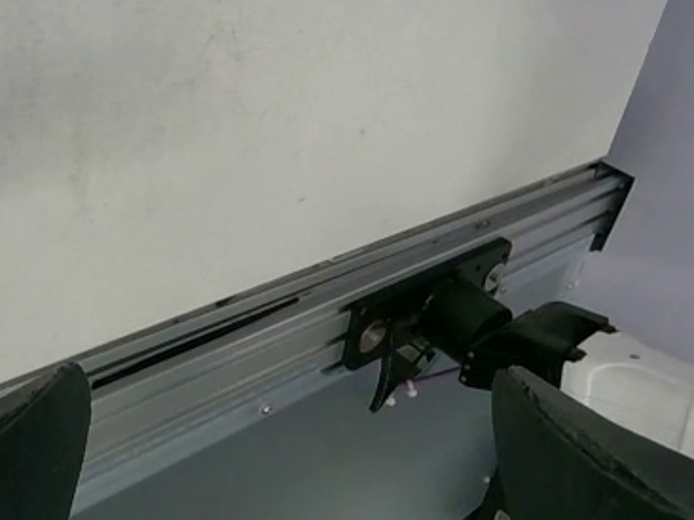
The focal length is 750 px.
range to the aluminium rail at (230, 371) from gripper tips - 14 inches
